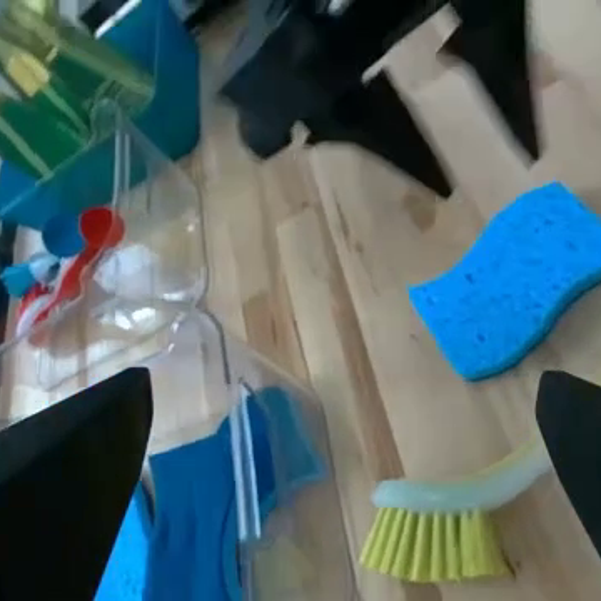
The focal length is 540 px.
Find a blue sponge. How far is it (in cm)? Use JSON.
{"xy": [548, 251], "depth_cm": 28.5}
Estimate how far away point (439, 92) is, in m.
0.393
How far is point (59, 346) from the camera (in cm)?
53.4
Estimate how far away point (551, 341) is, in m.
0.283
